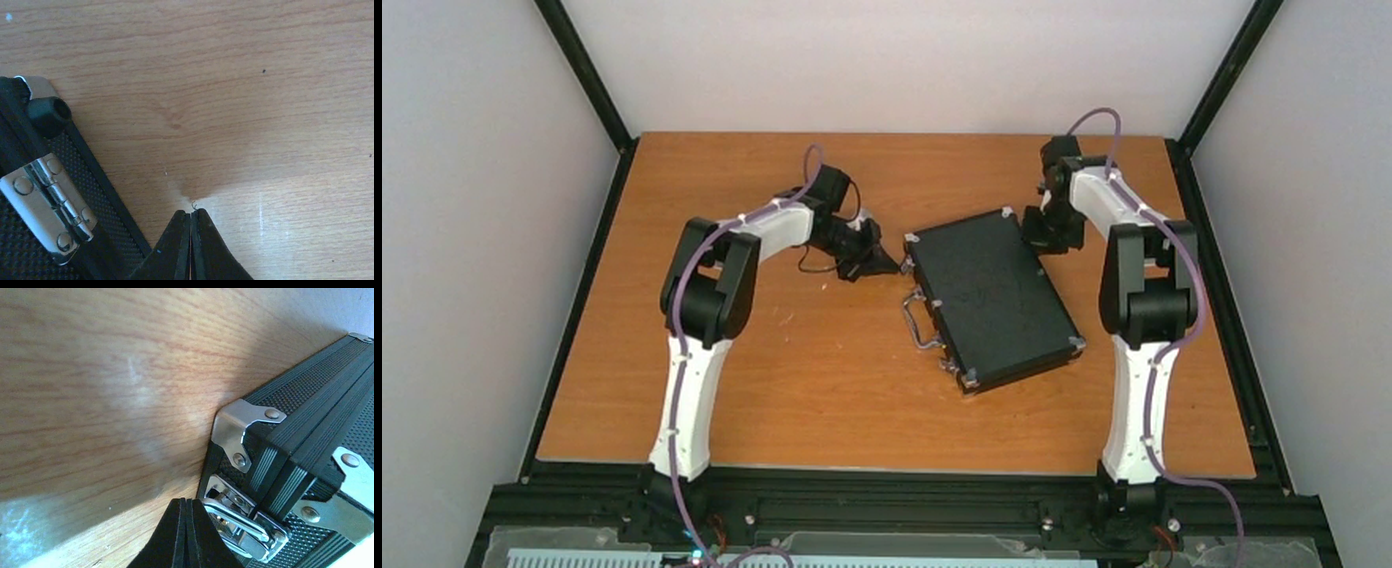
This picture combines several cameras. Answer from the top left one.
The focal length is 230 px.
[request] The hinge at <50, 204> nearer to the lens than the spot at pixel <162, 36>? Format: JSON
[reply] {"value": true}
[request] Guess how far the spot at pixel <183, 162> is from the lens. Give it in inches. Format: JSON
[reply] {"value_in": 4.1}
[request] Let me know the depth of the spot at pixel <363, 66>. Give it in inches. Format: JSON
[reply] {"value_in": 3.4}
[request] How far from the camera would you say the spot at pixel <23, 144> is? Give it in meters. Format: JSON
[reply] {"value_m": 0.065}
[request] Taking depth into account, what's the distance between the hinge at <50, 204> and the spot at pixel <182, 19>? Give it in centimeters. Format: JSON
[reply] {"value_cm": 7.9}
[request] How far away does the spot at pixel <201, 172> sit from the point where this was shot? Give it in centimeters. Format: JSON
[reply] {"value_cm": 10.4}
